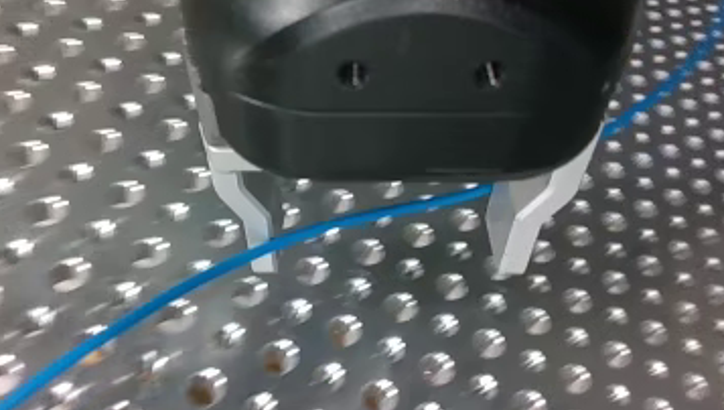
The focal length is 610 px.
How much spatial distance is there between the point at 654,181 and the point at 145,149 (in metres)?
0.20

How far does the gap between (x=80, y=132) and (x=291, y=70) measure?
12.6 cm

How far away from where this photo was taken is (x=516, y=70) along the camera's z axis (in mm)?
77

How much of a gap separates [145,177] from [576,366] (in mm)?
139

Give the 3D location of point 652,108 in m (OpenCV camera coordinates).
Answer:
(0.132, -0.044, 0.288)

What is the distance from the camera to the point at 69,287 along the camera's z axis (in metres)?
0.15

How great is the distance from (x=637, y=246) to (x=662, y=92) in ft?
0.33

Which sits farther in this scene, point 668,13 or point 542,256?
point 668,13

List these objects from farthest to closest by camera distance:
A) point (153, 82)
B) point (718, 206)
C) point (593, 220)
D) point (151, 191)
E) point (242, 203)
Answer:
point (718, 206) → point (593, 220) → point (153, 82) → point (151, 191) → point (242, 203)

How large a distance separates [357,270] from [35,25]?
129mm

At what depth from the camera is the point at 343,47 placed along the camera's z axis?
0.241 ft

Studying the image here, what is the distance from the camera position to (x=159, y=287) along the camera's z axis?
6.20 inches

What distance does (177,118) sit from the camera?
0.634ft

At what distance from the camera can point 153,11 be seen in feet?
0.72

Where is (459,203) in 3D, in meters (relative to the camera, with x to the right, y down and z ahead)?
(0.033, 0.000, 0.212)

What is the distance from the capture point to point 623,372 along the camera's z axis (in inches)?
7.54

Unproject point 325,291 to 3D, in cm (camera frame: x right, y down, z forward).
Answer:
(-1.0, 2.4, 17.3)

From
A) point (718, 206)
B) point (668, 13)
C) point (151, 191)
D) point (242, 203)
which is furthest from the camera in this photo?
point (668, 13)

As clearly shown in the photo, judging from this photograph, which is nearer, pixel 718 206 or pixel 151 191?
pixel 151 191

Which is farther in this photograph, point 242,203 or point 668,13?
point 668,13

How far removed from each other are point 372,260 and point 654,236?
0.386ft

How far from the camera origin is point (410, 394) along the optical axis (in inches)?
6.42

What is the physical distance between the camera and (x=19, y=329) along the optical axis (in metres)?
0.14
